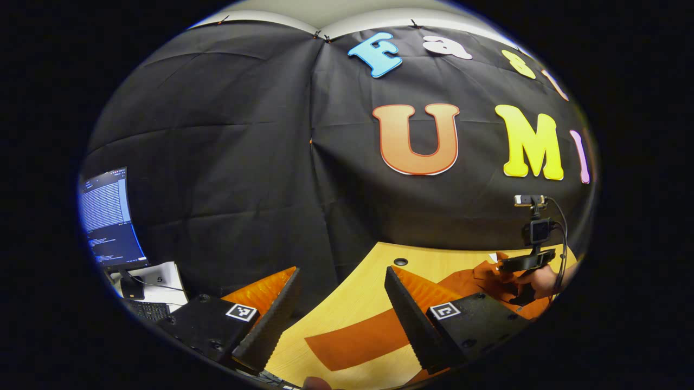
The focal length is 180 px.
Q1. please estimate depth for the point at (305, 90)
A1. Around 65.4 centimeters.

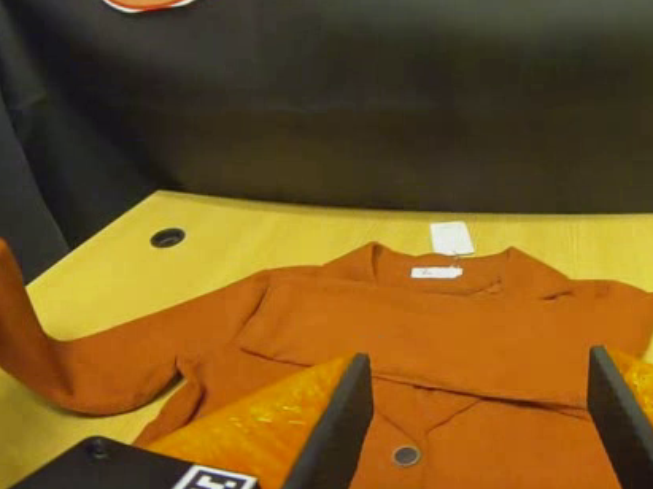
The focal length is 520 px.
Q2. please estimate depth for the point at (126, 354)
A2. Around 49.9 centimeters.

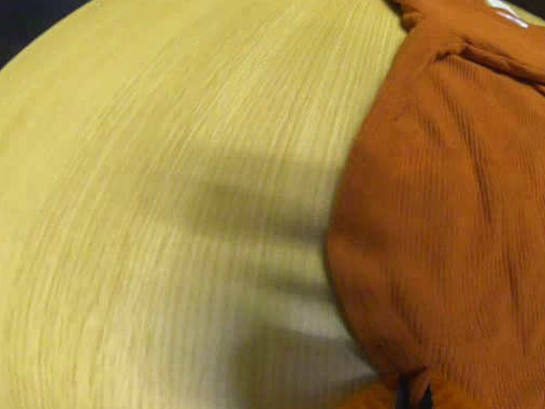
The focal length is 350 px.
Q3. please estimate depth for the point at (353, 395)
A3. Around 11.9 centimeters.

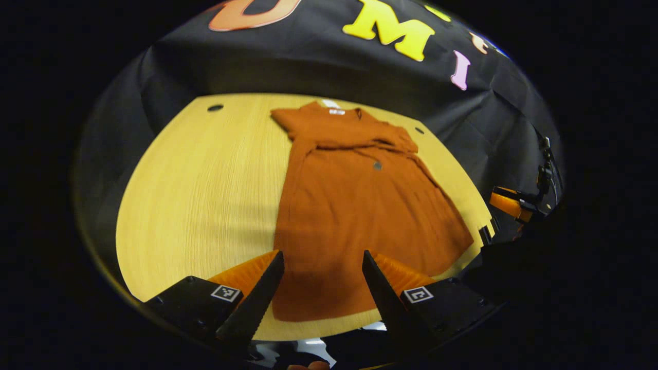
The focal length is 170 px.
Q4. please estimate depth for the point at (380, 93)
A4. Around 56.0 centimeters.

